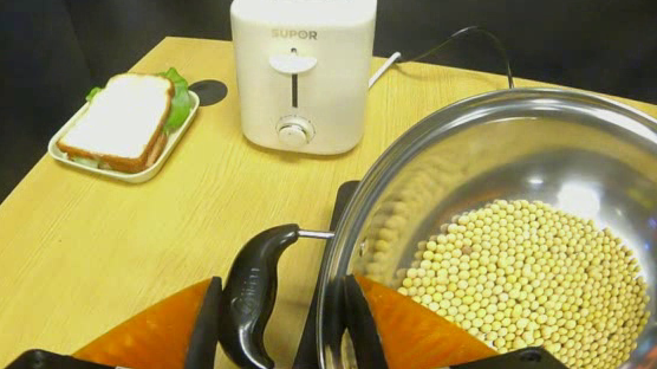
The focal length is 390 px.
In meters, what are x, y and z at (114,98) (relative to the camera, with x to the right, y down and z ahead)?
(-0.210, -0.089, 0.317)

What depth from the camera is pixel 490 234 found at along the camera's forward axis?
0.23m

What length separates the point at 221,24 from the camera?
0.54 meters

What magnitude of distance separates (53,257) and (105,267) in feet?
0.17

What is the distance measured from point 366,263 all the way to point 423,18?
489mm

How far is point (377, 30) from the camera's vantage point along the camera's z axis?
54.6cm

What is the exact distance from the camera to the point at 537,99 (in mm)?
215

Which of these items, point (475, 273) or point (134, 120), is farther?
point (134, 120)

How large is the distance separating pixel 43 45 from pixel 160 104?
38.8cm

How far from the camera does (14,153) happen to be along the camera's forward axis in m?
0.50

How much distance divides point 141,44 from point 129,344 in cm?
64.5

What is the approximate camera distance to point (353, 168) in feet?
1.15

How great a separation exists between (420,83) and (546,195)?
10.72 inches

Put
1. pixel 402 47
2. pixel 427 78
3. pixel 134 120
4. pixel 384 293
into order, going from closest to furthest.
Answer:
pixel 384 293 → pixel 134 120 → pixel 427 78 → pixel 402 47

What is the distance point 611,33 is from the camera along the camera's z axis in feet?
1.57

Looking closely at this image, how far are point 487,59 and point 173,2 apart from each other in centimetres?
53.7

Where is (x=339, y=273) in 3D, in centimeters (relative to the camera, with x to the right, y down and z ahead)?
(0.5, 4.2, 15.3)

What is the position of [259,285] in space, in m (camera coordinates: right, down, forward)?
(-0.025, 0.045, 0.139)

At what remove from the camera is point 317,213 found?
31.0 cm

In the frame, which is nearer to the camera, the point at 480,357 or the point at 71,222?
the point at 480,357

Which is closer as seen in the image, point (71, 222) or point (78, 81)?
point (71, 222)

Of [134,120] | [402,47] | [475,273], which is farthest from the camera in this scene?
[402,47]

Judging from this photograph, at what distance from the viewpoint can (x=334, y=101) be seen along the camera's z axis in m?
0.30
